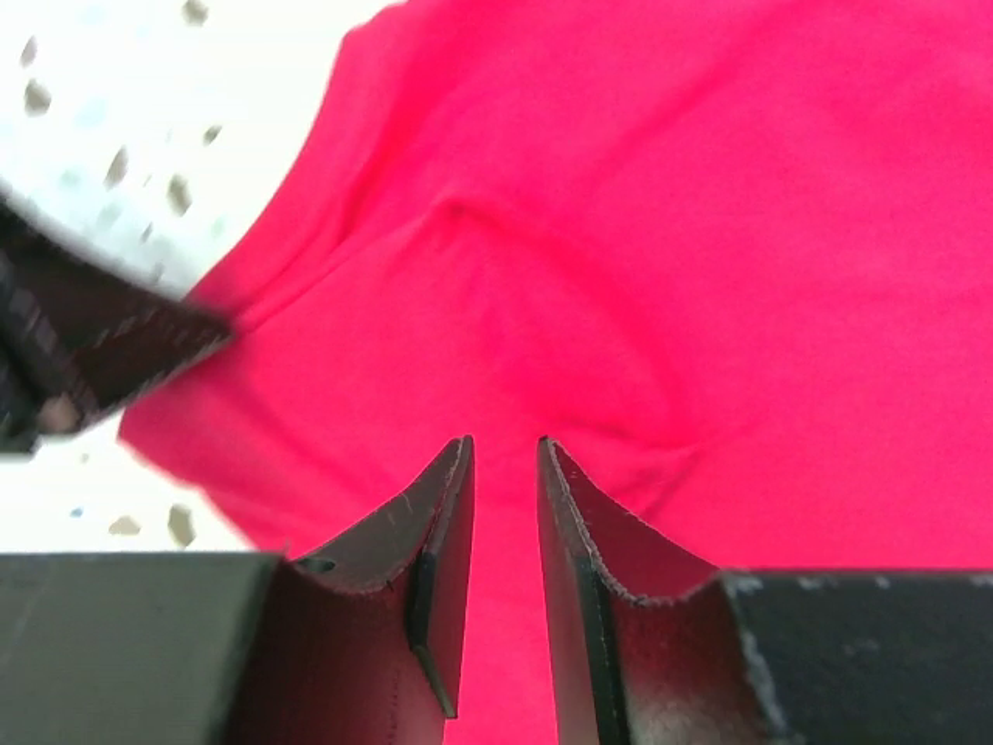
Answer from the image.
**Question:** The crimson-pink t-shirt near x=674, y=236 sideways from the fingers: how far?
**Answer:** Approximately 6.4 cm right.

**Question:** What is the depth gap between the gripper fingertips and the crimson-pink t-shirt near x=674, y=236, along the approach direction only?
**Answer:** It's 11.0 cm.

